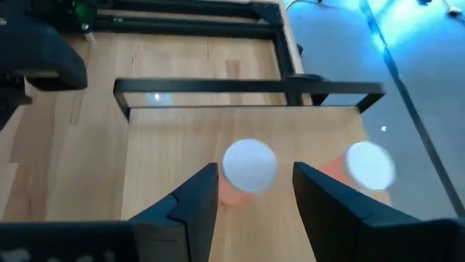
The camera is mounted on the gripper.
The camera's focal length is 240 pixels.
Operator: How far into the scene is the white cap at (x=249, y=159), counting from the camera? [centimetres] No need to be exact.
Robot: 11
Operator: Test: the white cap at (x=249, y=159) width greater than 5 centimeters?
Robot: no
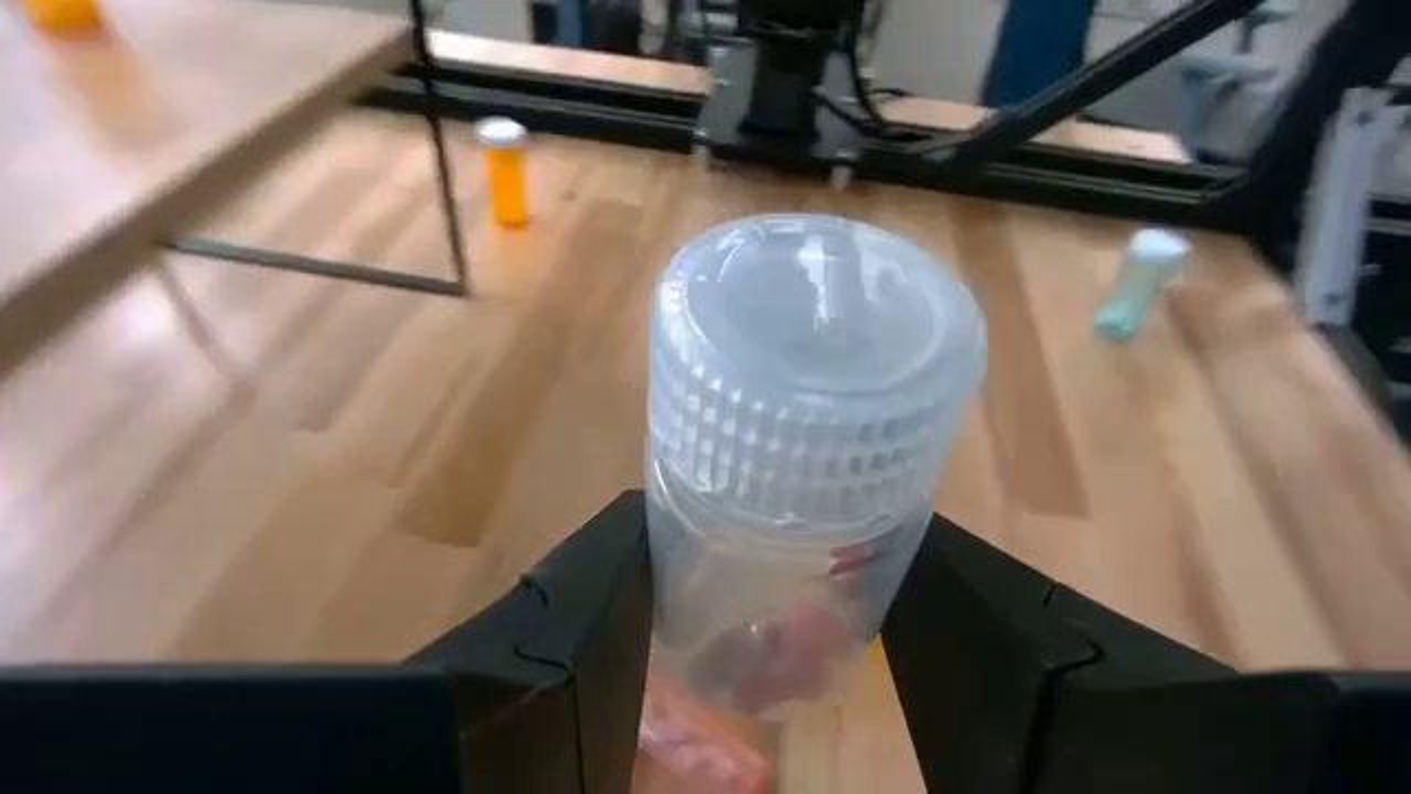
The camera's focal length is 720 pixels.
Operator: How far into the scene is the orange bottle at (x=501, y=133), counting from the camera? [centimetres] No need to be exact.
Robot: 43
